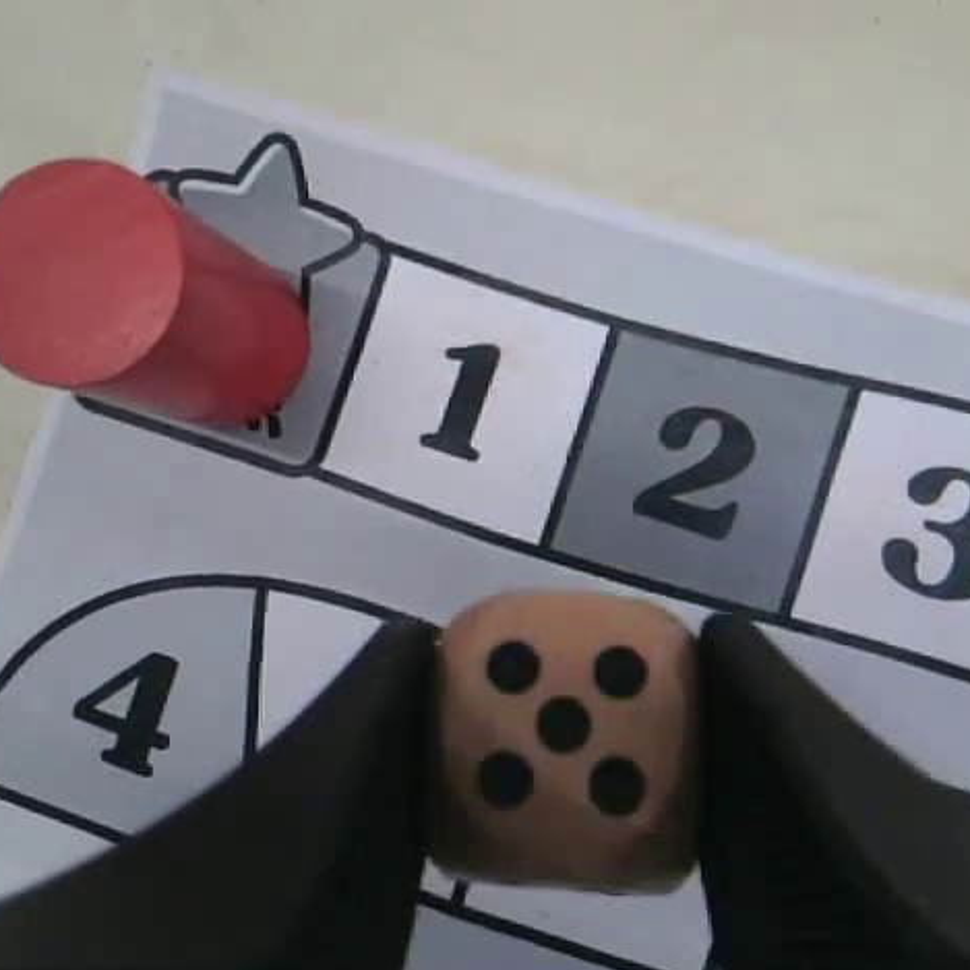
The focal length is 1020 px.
Query: How much distance separates the camera from the tan die?
Result: ~10.8 centimeters.
Query: The tan die — how wide is it in reality?
Result: ~2.8 centimeters.
